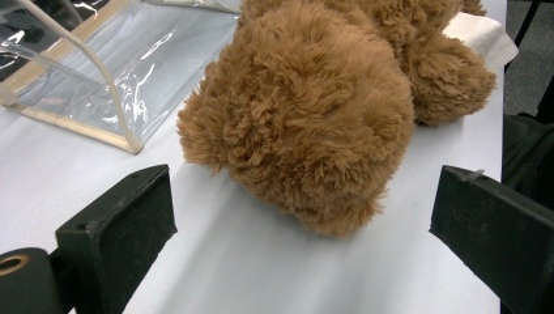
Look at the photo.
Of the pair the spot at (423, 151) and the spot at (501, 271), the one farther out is the spot at (423, 151).
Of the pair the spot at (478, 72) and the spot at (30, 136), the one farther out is the spot at (30, 136).
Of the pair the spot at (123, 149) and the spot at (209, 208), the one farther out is the spot at (123, 149).
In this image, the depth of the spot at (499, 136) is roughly 22.9 centimeters.
